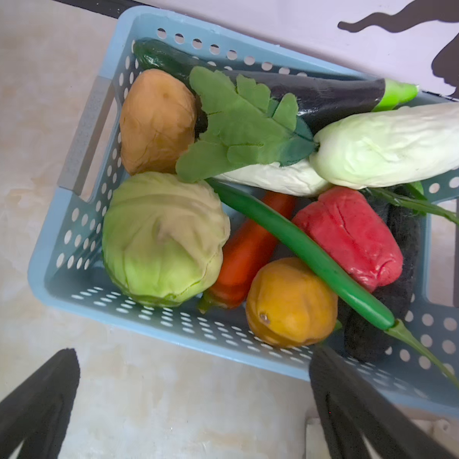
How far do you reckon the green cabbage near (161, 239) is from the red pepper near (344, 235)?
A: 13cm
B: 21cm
A
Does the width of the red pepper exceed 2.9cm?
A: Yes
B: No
A
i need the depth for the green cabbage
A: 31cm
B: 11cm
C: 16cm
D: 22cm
C
